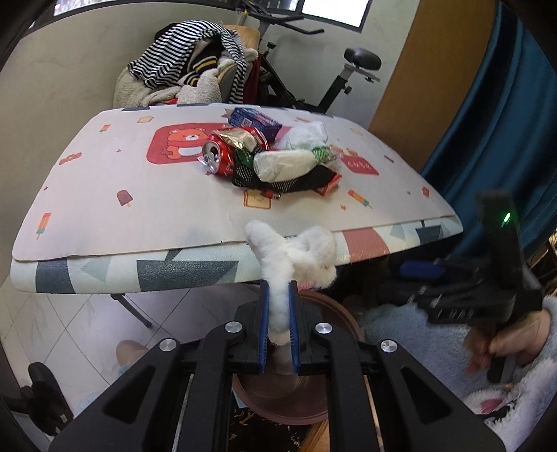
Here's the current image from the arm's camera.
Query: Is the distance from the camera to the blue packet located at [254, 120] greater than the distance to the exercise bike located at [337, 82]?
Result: no
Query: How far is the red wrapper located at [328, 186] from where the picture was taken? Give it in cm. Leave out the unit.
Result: 33.2
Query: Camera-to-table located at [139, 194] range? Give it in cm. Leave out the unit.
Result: 26.2
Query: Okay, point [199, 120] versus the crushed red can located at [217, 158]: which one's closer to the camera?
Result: crushed red can located at [217, 158]
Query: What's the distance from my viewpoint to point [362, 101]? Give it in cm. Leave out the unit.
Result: 110.2
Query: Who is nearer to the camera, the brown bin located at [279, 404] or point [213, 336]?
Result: point [213, 336]
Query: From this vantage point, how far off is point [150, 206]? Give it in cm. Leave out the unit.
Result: 25.4
